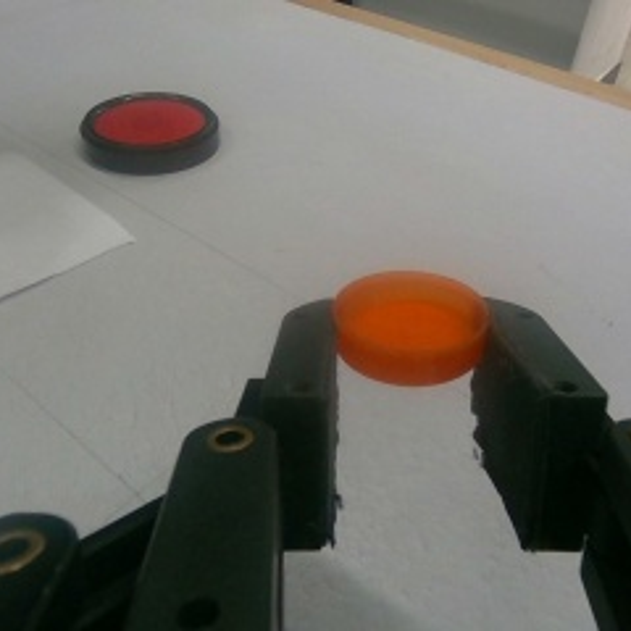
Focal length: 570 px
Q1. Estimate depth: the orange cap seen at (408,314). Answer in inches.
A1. 4.0 in

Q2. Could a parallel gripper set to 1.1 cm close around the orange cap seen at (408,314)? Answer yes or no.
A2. no

